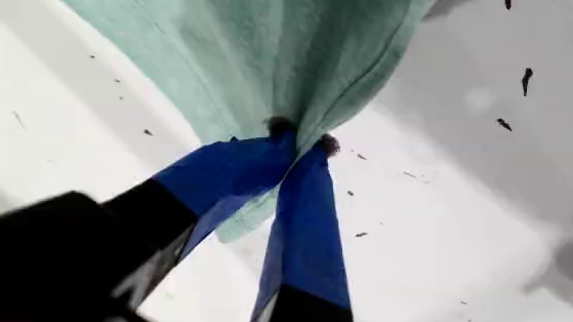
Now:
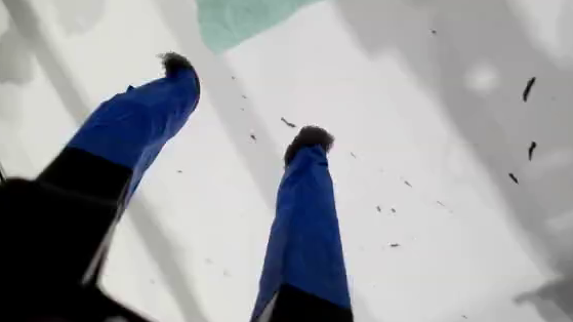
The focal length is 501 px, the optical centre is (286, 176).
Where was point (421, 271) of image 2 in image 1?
[401, 258]
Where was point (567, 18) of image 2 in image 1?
out of view
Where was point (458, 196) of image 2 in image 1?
[428, 165]
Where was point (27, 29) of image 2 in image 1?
out of view
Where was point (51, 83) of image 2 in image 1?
out of view
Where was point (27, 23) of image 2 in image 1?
out of view
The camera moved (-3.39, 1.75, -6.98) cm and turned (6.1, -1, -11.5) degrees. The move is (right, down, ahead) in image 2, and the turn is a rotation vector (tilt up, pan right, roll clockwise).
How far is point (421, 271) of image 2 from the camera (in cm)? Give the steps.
Same point in image 1: (401, 258)
Lens distortion: small
Without the rotation = (401, 258) rotated by (-6.1, 1, 11.5) degrees = (389, 337)
Parallax in y = 337 - 271 = 66 px
Pixels from centre = 337 - 176 = 161 px
Depth = (focal length · move down - pixels from centre · move ahead) / parallax = (501 · 1.75 - 161 · (-6.98)) / 66 = (876.75 - (-1123.78)) / 66 = 2000.53 / 66 = 30.3 cm
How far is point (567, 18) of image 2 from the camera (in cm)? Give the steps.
Same point in image 1: out of view, so can't triangulate
Depth by eye ≈ 20.4 cm
